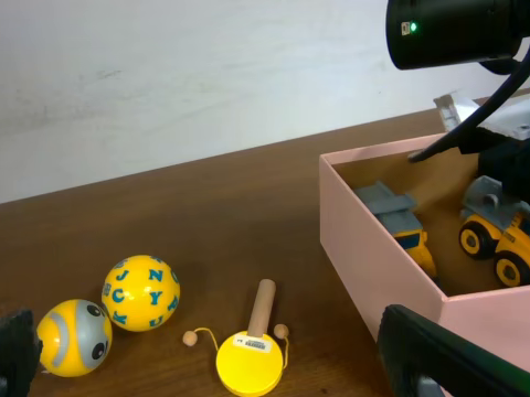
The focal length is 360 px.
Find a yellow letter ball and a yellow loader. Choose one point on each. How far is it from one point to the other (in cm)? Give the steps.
Yellow letter ball: at (140, 292), depth ≈ 28.0 cm
Yellow loader: at (511, 237), depth ≈ 26.1 cm
Difference in the image plane ≈ 28.0 cm
Depth difference = 28.0 - 26.1 = 1.9 cm
Distance = √(difference in the image plane² + depth difference²) = √(28.0² + 1.9²) = 28.1 cm
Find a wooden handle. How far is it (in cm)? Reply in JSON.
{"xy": [262, 309], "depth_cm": 29.9}
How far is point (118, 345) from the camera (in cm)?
30.6
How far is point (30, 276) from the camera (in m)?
0.41
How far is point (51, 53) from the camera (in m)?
0.51
